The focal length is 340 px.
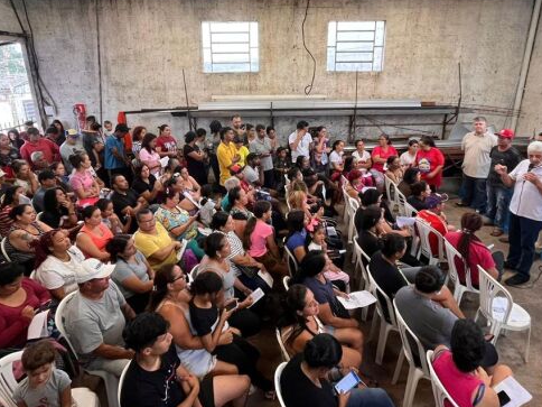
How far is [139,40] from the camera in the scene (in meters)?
8.26

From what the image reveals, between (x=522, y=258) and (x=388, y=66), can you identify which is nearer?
(x=522, y=258)

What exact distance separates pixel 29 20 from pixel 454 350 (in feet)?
35.2

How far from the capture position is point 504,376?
7.88ft

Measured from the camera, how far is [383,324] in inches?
133

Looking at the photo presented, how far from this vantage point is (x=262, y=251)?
12.7 ft

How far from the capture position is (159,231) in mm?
3686

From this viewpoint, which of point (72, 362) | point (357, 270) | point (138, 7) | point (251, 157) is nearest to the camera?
point (72, 362)

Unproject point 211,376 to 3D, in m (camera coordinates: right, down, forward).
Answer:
(-0.44, 1.25, 2.64)

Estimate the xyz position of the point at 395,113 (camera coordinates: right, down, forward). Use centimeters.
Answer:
(339, -246, 882)

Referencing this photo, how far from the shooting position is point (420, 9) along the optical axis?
26.3ft

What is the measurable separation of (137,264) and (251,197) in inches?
75.8

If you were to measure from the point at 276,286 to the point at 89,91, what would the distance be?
7.63 meters

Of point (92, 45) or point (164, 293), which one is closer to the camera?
point (164, 293)

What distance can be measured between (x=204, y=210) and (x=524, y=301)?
4.23 meters

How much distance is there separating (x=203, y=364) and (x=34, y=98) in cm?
919

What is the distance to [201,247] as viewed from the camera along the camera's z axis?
3.75 m

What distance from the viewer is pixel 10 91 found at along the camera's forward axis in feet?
60.3

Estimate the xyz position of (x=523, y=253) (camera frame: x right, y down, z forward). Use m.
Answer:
(3.36, 0.64, 4.52)

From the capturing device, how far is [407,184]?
5.22m

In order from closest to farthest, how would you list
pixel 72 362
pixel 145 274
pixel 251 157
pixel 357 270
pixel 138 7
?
pixel 72 362
pixel 145 274
pixel 357 270
pixel 251 157
pixel 138 7

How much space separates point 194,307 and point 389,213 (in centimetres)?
332
